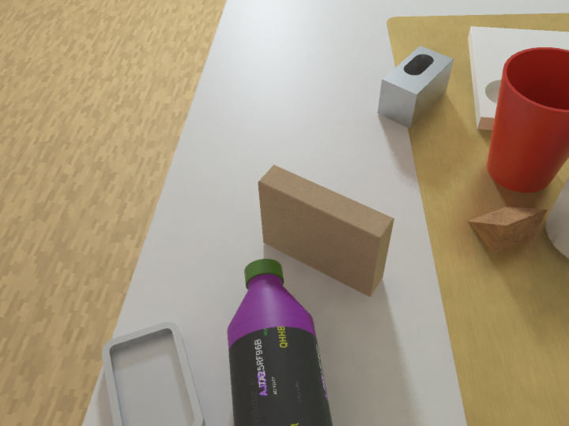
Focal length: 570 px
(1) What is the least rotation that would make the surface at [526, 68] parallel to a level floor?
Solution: 83°.
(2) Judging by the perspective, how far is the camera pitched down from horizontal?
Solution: 50°.
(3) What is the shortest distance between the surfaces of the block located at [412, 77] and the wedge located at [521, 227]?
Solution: 0.13 m.
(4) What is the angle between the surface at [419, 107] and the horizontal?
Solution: 90°.
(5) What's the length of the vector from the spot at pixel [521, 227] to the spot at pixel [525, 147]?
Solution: 0.07 m.
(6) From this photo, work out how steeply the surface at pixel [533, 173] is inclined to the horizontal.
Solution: 83°.
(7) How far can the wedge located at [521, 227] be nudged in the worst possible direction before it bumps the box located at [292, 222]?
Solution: 0.10 m.
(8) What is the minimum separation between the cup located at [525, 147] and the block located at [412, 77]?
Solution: 0.08 m.
